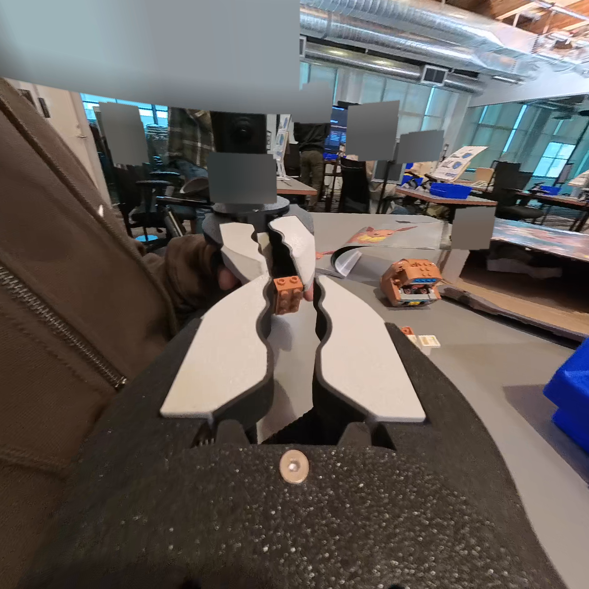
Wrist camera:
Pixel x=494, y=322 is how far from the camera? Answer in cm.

Looks like 33.0cm.

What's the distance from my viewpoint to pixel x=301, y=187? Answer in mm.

The depth is 1942mm.

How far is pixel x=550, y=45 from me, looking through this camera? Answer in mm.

It's 4239mm away.

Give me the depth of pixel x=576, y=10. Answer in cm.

Around 357.8cm.

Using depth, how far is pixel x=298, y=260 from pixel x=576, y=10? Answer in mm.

Close to 6710mm.

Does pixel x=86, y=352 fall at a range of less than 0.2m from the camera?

Yep.

